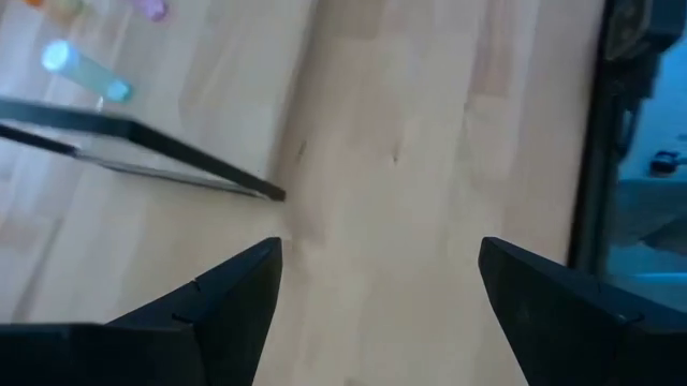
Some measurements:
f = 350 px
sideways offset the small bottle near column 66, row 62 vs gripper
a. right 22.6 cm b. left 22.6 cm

b

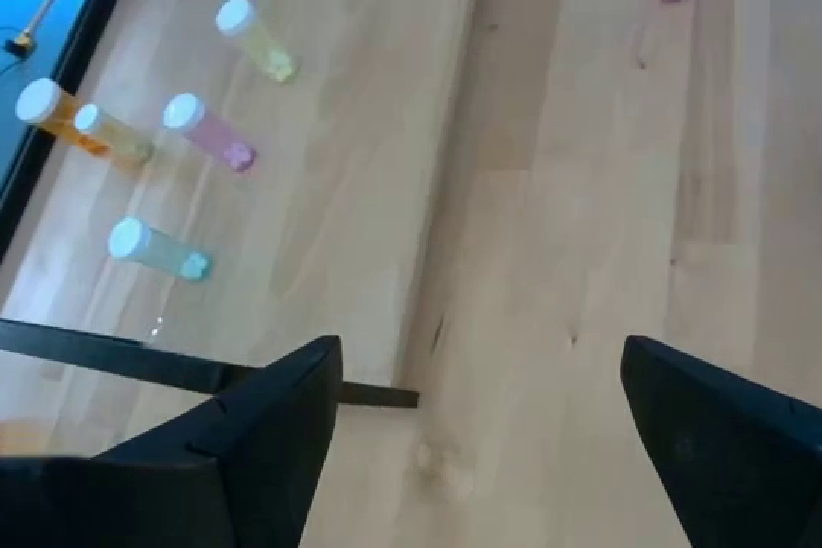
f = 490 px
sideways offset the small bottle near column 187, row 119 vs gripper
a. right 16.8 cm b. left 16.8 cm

b

